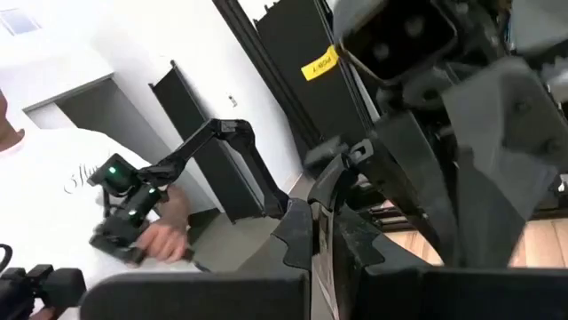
Quick sanity check: the surface at (530, 251) more than 8 inches out from the camera?
A) Yes
B) No
A

Distance of the surface at (107, 64) from the lens?
A) 101.4 inches
B) 38.6 inches
C) 164.5 inches
D) 62.5 inches
A

How far away from the viewer does the surface at (363, 197) sit?
A) 4.3 inches
B) 8.3 inches
B

The surface at (550, 140) is less than 3 inches from camera, true?
A) No
B) Yes
A

